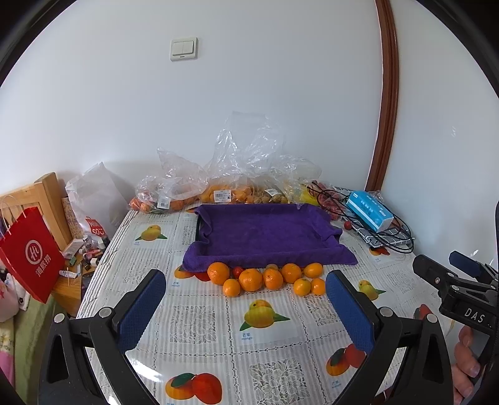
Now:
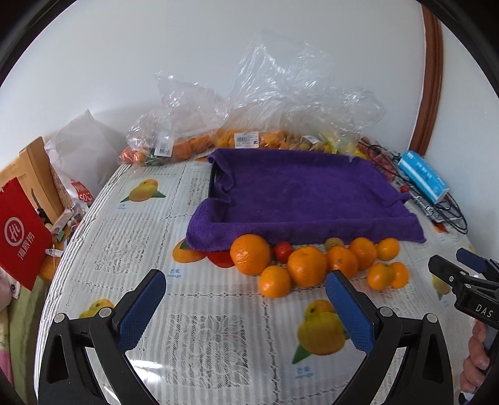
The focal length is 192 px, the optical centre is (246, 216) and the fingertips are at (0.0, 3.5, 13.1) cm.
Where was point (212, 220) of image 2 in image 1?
[197, 254]
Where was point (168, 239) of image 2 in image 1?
[171, 265]
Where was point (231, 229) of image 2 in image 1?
[208, 259]
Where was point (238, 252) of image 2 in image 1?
[211, 271]
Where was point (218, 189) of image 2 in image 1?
[201, 235]
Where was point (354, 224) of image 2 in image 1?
[286, 255]
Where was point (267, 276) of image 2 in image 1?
[227, 284]
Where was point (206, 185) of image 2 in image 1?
[194, 230]
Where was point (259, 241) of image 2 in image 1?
[223, 266]
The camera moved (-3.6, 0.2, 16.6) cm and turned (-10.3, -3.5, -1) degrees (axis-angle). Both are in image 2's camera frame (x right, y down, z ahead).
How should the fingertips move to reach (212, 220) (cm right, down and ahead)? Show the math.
Match in image 1: (197, 254)
Lens distortion: small
Without the rotation = (197, 254) rotated by (10.3, 3.5, 1) degrees = (210, 218)
Disparity in x = 210 - 212 = -2 px, too small to triangulate
Estimated depth ≈ 21.5 cm
Right of the camera = (x - centre x) × depth / focal length = (212 - 246) × 21.5 / 192 = -3.8 cm
Down from the camera = (y - centre y) × depth / focal length = (220 - 216) × 21.5 / 192 = 0.4 cm
Offset = (right, down, depth) - fingertips = (-3.8, 0.4, 21.5) - (0.0, 3.5, 13.1) = (-3.8, -3.1, 8.4) cm
Would the fingertips close on that exact spot? no
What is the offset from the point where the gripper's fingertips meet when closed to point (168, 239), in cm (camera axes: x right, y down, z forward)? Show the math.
Match in image 1: (171, 265)
Lens distortion: too large to triangulate
Estimated depth ≈ 23.7 cm
Right of the camera ≈ -10.2 cm
Down from the camera ≈ 3.0 cm
Offset = (right, down, depth) - fingertips = (-10.2, 3.0, 23.7) - (0.0, 3.5, 13.1) = (-10.2, -0.5, 10.6) cm
Would the fingertips close on that exact spot? no
